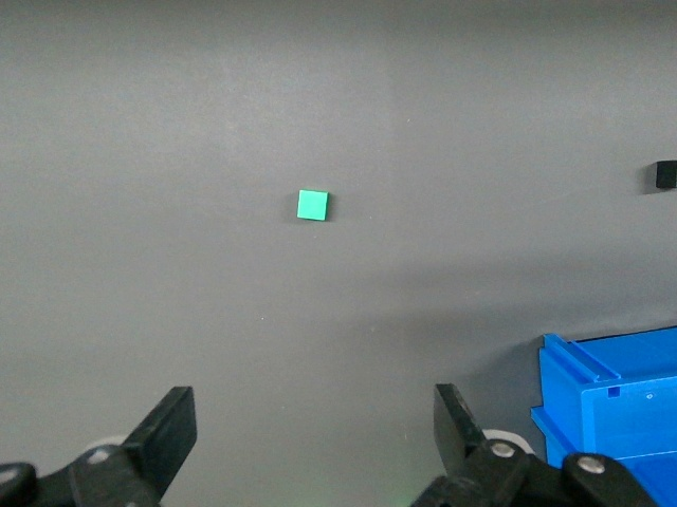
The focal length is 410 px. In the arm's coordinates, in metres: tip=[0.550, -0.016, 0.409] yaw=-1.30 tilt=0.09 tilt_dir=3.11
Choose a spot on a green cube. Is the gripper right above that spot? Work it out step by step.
Green cube: at (313, 201)
Going straight down, the gripper lands at: (341, 253)
Offset right in the picture: about -0.034 m
Offset up in the picture: about 0.074 m
Picture right, in the arm's axes = (cos(yaw), sin(yaw)) = (cos(-1.30), sin(-1.30)) = (0.267, -0.964)
Picture up, in the arm's axes = (-sin(yaw), cos(yaw)) = (0.964, 0.267)
Move = offset right * picture right + offset up * picture up = -0.034 * (0.267, -0.964) + 0.074 * (0.964, 0.267) = (0.062, 0.053) m
Target = tip + move = (0.550, -0.016) + (0.062, 0.053) = (0.612, 0.037) m
Distance to move = sqrt(0.062^2 + 0.053^2) = 0.082 m
Lined up (within 0.02 m)? 0.082 >= 0.02, so no
